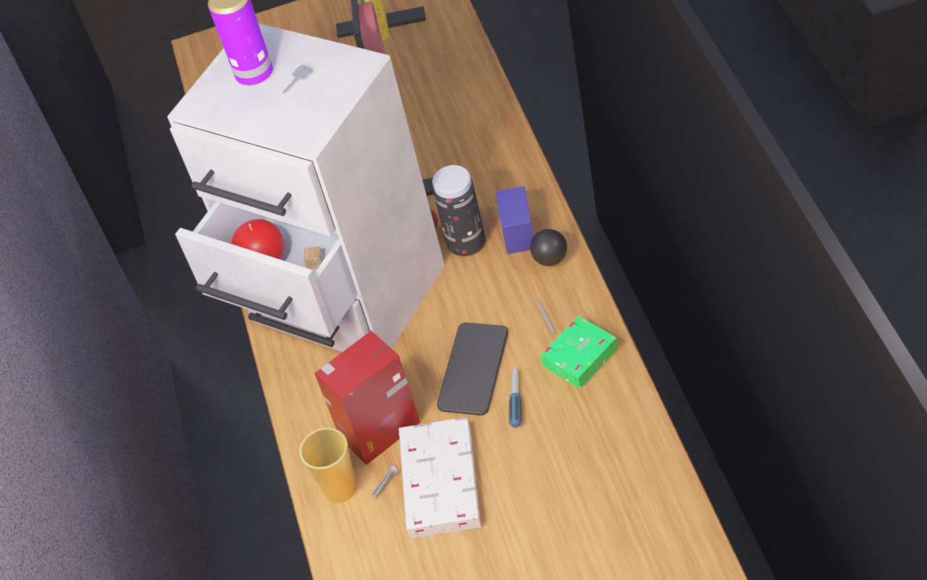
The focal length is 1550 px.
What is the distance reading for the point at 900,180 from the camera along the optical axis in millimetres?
3471

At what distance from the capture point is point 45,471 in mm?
1988

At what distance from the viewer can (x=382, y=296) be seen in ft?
7.316

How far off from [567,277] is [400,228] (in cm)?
28.2

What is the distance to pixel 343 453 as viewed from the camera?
6.803ft

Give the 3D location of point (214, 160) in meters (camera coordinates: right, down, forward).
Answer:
(-0.331, -0.172, 2.061)

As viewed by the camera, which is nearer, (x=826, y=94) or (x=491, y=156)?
(x=491, y=156)

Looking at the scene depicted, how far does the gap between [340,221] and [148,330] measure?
1.375 metres

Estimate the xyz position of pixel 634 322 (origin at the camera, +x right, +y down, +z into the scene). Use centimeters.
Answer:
(36.7, 7.1, 333.9)

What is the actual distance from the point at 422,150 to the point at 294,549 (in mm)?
975

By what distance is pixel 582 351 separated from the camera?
7.251 ft

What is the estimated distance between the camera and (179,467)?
3.118 metres

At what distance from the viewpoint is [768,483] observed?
8.846 ft

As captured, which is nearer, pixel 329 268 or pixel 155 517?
pixel 329 268

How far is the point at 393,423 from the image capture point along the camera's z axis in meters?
2.169

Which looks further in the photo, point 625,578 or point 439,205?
point 439,205

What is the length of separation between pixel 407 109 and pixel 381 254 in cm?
50.0

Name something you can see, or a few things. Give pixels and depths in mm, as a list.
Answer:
- jar (458, 210): 2308 mm
- phone (473, 369): 2247 mm
